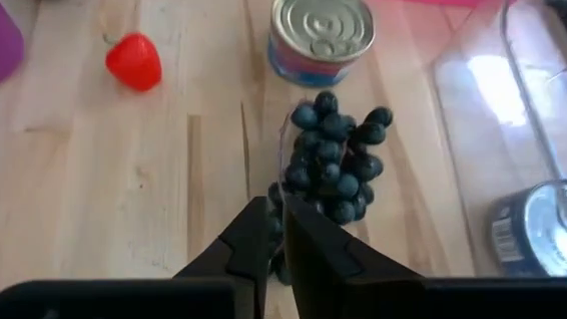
**For someone standing across from the camera and looking straight back at it, is the small red tomato seen at x=133, y=63 to the left or right of the dark fruit seen at x=305, y=118?**
right

**If I put my fingers on the left side of the dark fruit seen at x=305, y=118, from the camera's view, are they between the dark fruit seen at x=305, y=118 and the small red tomato seen at x=133, y=63?**
yes

